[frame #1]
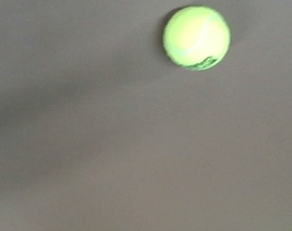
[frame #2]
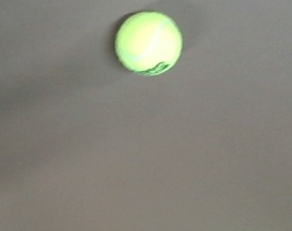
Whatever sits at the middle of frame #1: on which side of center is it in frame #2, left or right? left
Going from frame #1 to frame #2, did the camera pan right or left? right
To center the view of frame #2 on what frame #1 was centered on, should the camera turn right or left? left
